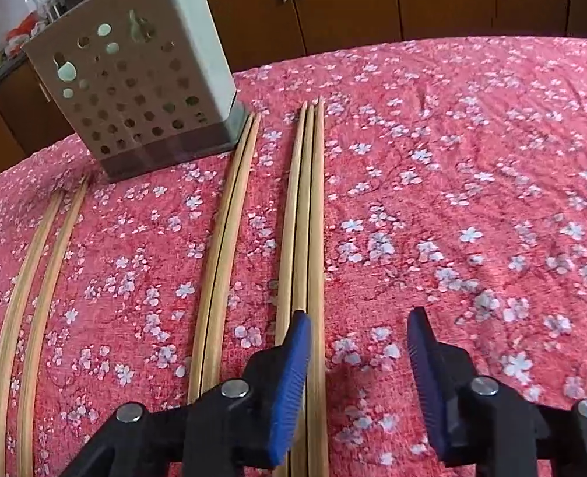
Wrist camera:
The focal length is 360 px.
Prompt: At what distance from the camera does the point at 224,169 appear (m)? No need to be exact.
Response: The range from the camera to the point at 224,169 is 0.25 m.

Prompt: please estimate depth for the point at 551,87
Report lengths in m. No need to be exact.
Response: The point at 551,87 has a depth from the camera of 0.22 m.

Prompt: Estimate the depth separation of the point at 203,130 relative to the point at 409,235. Report lengths in m. No need to be exact.
Response: The camera's distance to the point at 203,130 is greater than its distance to the point at 409,235 by 0.08 m.

Prompt: The point at 245,430: less than 0.1 m from camera?
Response: Yep

Prompt: Give me the direct distance from the point at 559,455 to the point at 224,169. Report lengths in m. No need to be exact.
Response: A string stretched from the point at 559,455 to the point at 224,169 would measure 0.24 m.

Prompt: How far is the point at 470,259 from where the picture was taken (m)? No need to be exact.
Response: By my estimate, the point at 470,259 is 0.15 m from the camera.

